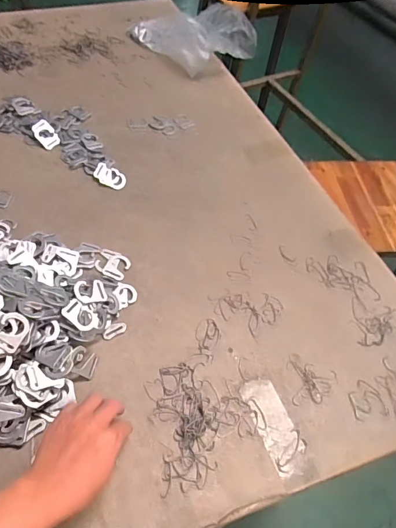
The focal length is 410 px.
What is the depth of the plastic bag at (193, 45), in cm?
94.6
